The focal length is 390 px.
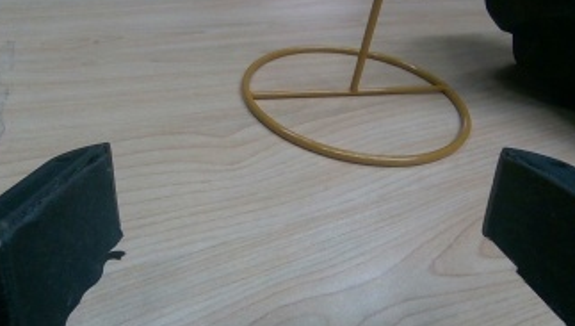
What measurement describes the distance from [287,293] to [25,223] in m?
0.110

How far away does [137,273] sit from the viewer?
14.9 cm

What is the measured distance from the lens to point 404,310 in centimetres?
15.2

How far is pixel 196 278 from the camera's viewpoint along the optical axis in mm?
151

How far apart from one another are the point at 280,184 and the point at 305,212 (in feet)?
0.072

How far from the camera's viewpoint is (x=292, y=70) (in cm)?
30.4

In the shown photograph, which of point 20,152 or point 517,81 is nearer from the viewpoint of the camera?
point 20,152

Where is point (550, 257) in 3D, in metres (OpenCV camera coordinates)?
(0.052, 0.019, 0.080)

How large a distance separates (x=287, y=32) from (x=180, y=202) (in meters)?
0.243

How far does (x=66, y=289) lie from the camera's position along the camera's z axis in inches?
2.74

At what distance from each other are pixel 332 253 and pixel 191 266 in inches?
2.34

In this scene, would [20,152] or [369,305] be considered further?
[20,152]

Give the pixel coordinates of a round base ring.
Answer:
(358, 104)

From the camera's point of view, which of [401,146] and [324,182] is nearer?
[324,182]

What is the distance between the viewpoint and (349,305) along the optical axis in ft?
0.495

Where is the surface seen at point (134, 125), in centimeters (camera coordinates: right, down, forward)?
(-9.1, -2.2, 22.3)

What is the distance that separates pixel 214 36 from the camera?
0.343 m

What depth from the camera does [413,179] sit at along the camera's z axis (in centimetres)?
21.7
